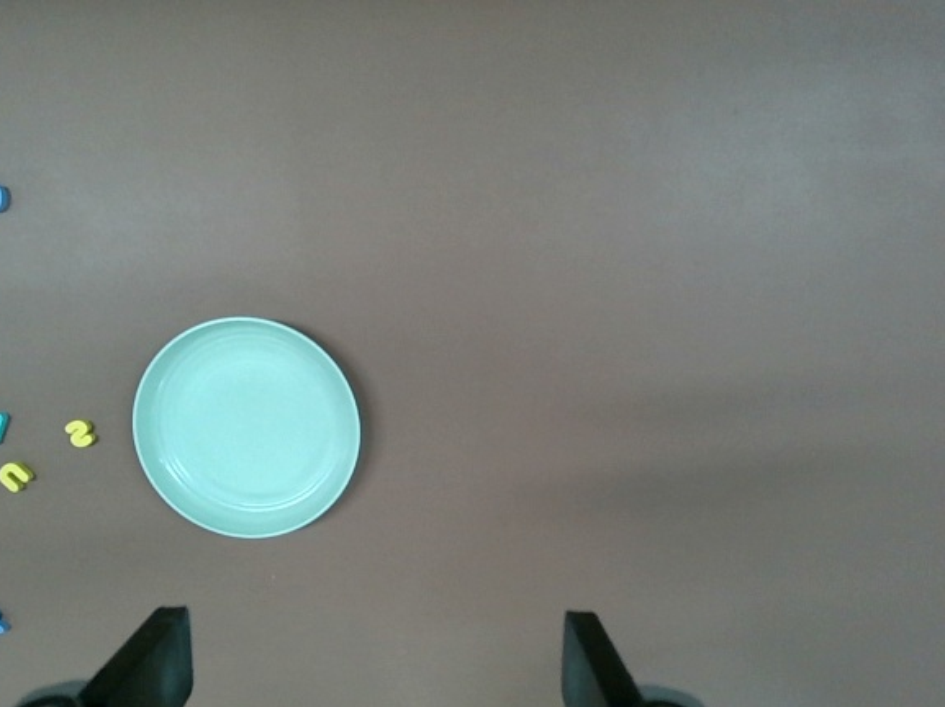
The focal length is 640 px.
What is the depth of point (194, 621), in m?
0.616
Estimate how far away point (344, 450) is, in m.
0.570
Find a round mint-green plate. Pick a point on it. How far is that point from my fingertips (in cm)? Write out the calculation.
Where the fingertips would meet: at (383, 626), depth ≈ 16.4 cm
Round mint-green plate: at (244, 408), depth ≈ 57.1 cm
Forward = object depth - fingertip depth = 57.1 - 16.4 = 40.7 cm
Right of the fingertips ≈ -15.1 cm
Down from the fingertips ≈ -4.8 cm
Straight-line distance = √(forward² + right² + down²) = √(40.7² + (-15.1)² + (-4.8)²) = 43.7 cm
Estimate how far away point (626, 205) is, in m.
0.544
